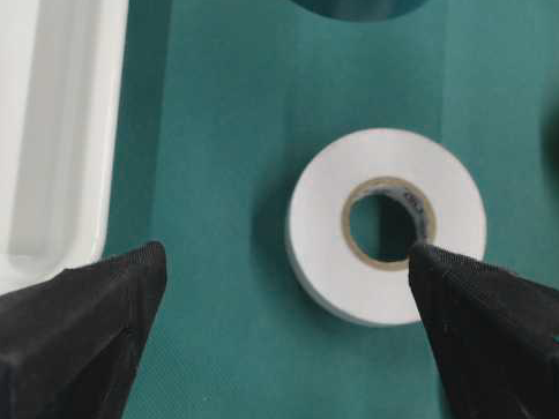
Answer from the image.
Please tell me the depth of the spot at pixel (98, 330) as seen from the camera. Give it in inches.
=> 4.9in.
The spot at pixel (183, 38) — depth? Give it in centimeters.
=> 30.2cm.
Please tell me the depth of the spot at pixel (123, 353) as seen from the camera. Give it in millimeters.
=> 141mm.
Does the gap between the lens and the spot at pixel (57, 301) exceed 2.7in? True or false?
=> True.
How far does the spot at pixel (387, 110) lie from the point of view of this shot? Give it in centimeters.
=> 30.7cm.
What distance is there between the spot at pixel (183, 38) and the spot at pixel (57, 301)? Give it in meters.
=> 0.203m.
